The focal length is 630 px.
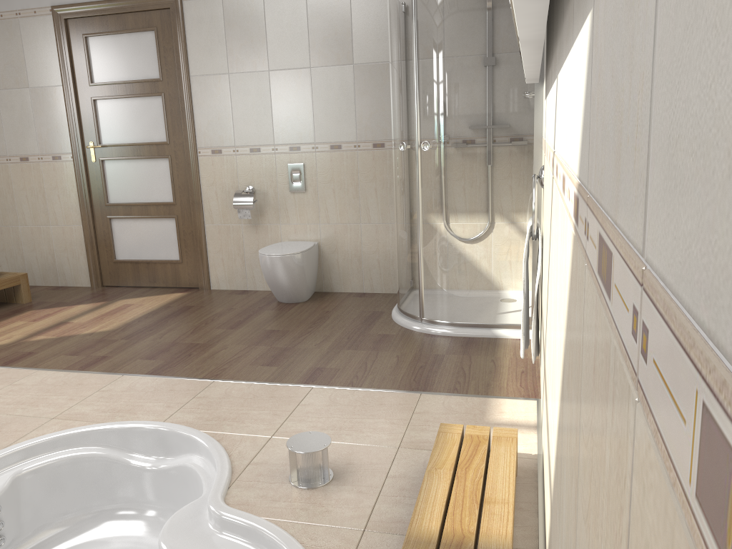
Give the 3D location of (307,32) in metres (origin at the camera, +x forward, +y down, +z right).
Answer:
(4.25, -1.62, -0.40)

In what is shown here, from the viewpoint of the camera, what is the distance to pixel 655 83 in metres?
0.26

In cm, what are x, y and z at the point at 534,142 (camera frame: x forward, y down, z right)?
(322, -67, 86)

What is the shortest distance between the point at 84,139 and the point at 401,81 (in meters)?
2.75

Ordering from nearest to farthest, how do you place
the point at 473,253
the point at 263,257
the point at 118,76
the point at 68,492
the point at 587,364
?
the point at 587,364
the point at 68,492
the point at 473,253
the point at 263,257
the point at 118,76

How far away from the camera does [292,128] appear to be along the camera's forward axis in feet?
14.5

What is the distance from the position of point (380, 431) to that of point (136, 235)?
3.25 meters

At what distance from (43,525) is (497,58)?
290 cm

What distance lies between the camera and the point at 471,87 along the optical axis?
324cm

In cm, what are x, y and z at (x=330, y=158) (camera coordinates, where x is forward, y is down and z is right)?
(440, -81, -25)

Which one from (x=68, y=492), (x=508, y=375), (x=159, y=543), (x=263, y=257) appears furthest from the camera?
(x=263, y=257)

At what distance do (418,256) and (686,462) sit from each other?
3.38m

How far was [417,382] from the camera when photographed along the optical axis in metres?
2.91

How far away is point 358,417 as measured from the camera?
2.57 m

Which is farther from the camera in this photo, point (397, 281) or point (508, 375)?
point (397, 281)

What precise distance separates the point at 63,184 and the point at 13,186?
47cm

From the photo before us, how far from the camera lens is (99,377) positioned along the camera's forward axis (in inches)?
124

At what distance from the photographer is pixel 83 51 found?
4707 millimetres

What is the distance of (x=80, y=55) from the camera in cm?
472

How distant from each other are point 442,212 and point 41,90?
3408 millimetres

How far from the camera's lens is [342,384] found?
293 cm

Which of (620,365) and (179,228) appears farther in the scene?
(179,228)

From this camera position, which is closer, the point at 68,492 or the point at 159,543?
the point at 159,543
